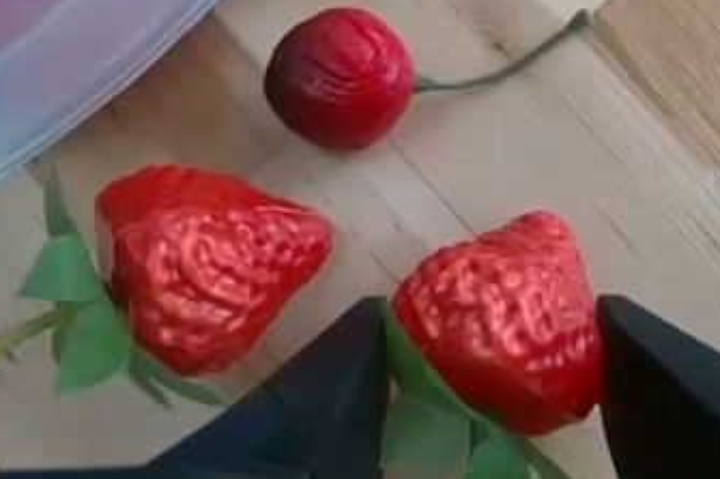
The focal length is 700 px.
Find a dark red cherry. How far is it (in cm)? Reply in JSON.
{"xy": [340, 76], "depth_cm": 10.5}
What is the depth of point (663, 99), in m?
0.121
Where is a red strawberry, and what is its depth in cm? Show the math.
Location: (501, 325)
Edges: (471, 242), (550, 430)
Apparent size = sqrt((550 - 471)^2 + (430 - 242)^2) = 204 px
True size: about 2.8 cm
Depth = focal length * true size / apparent size = 700 * 2.8 / 204 = 9.6 cm
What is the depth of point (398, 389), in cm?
10.0
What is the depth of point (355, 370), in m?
0.079
